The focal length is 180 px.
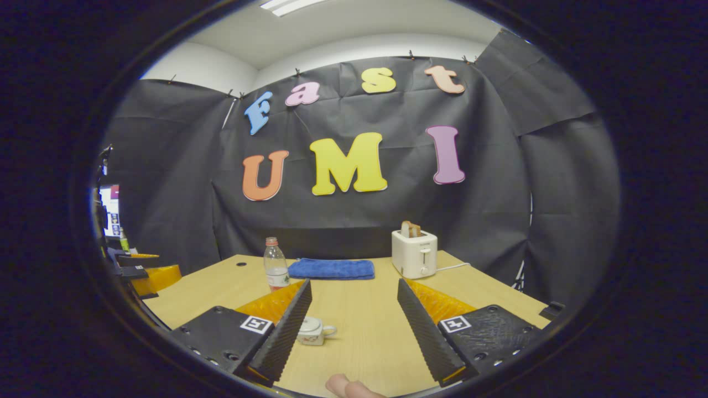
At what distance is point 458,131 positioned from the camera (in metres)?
0.678

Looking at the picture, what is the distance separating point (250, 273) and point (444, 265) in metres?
0.816

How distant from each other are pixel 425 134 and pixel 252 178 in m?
0.961

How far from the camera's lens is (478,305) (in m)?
0.296

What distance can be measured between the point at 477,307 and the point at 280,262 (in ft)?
1.697

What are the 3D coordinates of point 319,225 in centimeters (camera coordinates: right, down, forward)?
(-17.9, 11.9, 81.3)

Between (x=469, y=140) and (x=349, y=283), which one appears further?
(x=469, y=140)

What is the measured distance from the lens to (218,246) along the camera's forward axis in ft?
2.757

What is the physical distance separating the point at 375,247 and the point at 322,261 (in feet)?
0.827

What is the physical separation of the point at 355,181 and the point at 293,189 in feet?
1.020

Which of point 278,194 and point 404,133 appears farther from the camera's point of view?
point 278,194

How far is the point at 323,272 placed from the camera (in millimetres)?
606

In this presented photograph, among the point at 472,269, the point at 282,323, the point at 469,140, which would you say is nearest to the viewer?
the point at 282,323

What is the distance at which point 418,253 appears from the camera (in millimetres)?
529

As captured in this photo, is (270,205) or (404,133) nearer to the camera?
(404,133)

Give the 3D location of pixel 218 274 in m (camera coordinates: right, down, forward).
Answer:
(-0.603, 0.348, 0.525)

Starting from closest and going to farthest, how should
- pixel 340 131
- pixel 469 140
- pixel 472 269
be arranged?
pixel 472 269
pixel 469 140
pixel 340 131

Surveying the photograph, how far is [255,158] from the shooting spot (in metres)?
0.903

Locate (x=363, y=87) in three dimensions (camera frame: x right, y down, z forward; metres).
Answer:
(0.037, -0.777, 0.832)

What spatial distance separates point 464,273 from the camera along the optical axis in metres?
0.512

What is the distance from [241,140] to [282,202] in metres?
0.635

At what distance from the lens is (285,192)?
2.772 ft

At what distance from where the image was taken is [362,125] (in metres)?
0.817
